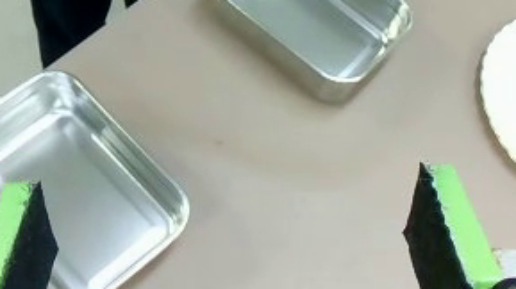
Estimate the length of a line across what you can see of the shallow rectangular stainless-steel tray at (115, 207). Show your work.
True size ≈ 19.2 cm
Edges: (2, 99), (139, 268)
Apparent size = √((139 - 2)² + (268 - 99)²) = 218 px
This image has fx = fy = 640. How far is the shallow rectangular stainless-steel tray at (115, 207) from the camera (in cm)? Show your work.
Depth = focal length × true size / apparent size = 640 × 19.2 / 218 = 56.4 cm
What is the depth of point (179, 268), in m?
0.525
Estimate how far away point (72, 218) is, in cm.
54.6
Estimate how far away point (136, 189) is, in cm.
56.1
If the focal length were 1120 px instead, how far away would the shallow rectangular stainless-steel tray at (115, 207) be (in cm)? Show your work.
Depth = focal length × true size / apparent size = 1120 × 19.2 / 218 = 98.6 cm
